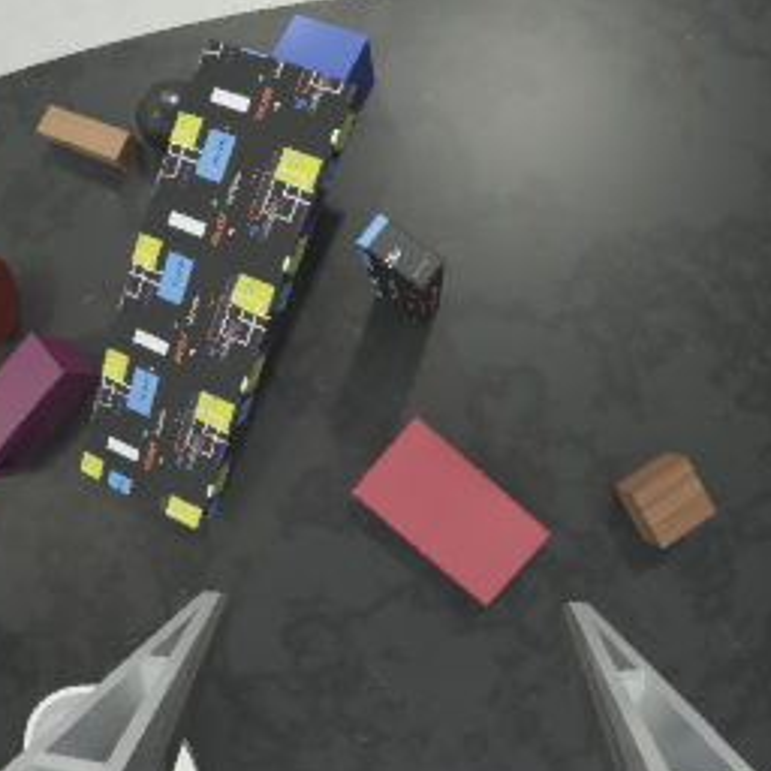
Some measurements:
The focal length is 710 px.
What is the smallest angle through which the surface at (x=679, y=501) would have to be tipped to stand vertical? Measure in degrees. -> 90°
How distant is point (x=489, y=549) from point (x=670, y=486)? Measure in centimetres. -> 10 cm
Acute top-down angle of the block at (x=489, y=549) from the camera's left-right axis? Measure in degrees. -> 41°
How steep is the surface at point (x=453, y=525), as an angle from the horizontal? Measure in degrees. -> 0°
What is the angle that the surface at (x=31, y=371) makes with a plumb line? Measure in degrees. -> 90°
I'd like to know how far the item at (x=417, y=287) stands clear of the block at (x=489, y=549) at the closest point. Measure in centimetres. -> 5 cm
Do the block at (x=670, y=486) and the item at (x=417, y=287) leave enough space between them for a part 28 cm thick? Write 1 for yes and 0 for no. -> 0
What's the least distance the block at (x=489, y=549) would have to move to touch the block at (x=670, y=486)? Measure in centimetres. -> 4 cm
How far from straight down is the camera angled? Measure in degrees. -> 4°
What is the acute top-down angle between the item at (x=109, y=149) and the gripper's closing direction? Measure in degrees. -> 23°
